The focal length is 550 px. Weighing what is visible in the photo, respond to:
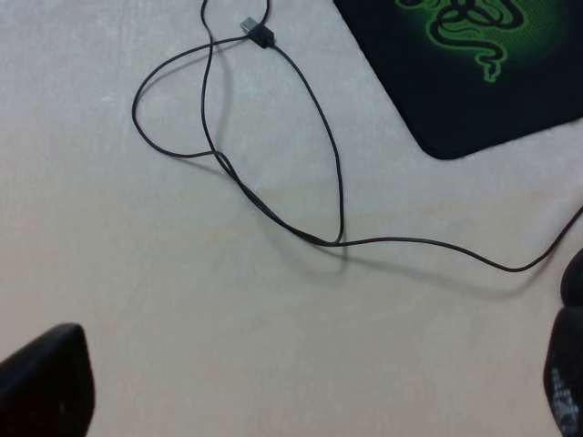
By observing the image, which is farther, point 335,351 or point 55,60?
point 55,60

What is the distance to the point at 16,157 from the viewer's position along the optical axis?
408mm

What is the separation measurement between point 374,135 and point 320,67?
81mm

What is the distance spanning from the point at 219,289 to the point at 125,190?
0.10 meters

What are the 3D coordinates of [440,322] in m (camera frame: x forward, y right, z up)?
(0.347, 0.090, -0.063)

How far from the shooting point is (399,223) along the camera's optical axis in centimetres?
38.3

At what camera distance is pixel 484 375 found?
1.088 ft

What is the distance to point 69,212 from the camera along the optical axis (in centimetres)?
38.5

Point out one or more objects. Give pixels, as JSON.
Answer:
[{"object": "cable", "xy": [337, 209]}]

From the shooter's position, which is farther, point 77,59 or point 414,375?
point 77,59

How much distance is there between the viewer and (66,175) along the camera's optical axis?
0.40 metres

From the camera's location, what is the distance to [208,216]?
1.262 ft

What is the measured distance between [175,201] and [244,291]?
0.09 m

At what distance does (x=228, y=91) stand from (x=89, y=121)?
0.356ft

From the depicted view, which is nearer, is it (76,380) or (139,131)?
(76,380)

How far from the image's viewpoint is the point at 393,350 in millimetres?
338

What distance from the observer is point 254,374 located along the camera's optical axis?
0.33 meters

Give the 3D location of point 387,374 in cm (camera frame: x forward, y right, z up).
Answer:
(33.1, 5.5, -9.1)
